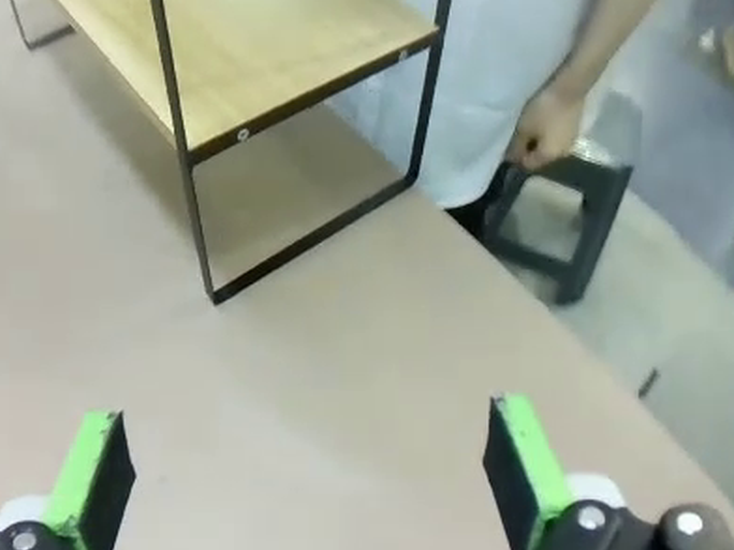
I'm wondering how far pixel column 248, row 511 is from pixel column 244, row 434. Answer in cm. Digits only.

5.4

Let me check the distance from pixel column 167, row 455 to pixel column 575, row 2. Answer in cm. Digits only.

53.3

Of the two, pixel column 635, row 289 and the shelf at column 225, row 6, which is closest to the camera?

shelf at column 225, row 6

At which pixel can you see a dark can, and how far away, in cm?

Not found.

